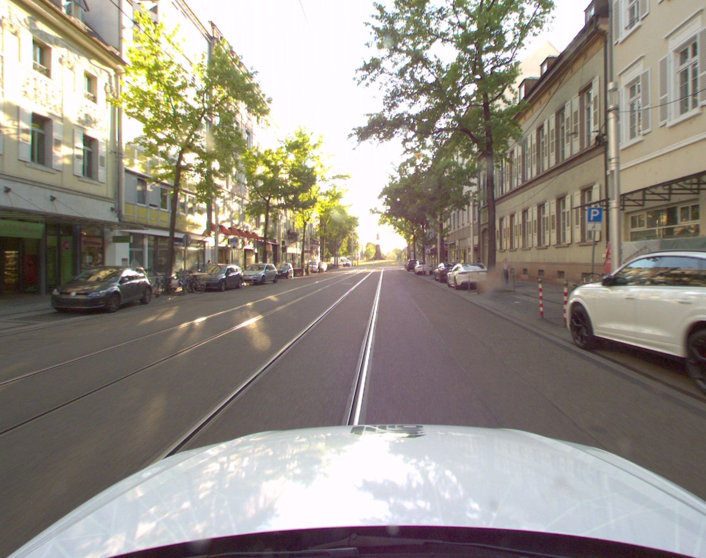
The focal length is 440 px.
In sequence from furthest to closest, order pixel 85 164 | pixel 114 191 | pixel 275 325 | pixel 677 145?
pixel 114 191, pixel 85 164, pixel 677 145, pixel 275 325

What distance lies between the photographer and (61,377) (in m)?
6.17

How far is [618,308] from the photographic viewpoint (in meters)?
6.52

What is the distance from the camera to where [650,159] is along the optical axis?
14.2 meters

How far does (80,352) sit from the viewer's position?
7.91m

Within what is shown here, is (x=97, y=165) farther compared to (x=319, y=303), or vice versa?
(x=97, y=165)

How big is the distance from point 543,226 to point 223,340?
21.8m

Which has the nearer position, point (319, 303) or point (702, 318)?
point (702, 318)

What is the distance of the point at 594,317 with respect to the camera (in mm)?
7229

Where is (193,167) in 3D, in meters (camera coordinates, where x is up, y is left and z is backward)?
(5.39, 7.66, -21.79)

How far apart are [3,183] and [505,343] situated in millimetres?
18340

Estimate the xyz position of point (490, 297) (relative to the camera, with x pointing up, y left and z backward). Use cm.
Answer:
(-71, -571, -1786)

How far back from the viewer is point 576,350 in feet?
24.6

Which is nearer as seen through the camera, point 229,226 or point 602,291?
point 602,291

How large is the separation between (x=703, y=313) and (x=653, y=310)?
0.87 metres

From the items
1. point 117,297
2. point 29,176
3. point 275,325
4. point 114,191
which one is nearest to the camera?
point 275,325

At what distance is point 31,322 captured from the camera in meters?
12.7

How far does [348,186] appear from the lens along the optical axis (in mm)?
58061

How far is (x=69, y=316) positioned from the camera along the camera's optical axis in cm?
1387

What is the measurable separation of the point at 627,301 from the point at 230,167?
67.4 feet

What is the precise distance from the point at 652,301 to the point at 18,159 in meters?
21.0

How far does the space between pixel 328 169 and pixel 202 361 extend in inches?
1882

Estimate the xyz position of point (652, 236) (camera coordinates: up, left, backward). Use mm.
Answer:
(1598, -11347, -15916)
